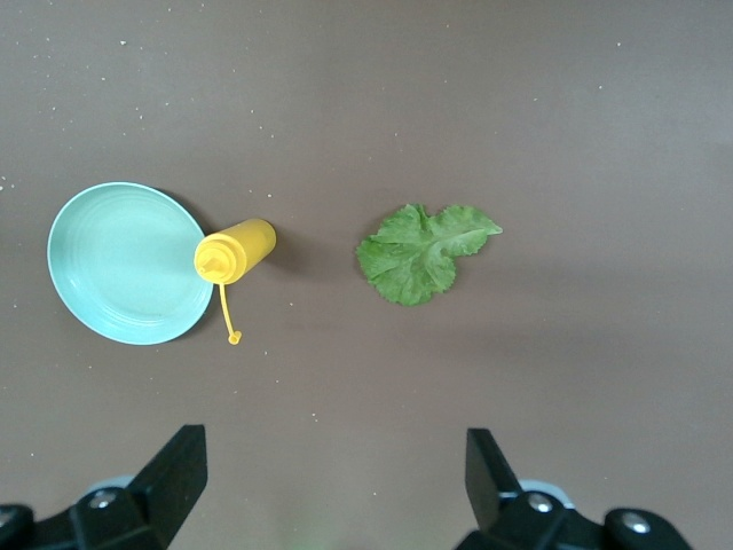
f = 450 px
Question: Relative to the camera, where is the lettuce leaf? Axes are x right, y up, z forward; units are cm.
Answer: [4.4, 2.0, 53.4]

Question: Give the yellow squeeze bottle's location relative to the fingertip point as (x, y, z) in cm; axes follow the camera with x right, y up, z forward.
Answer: [-11.0, 8.2, 22.8]

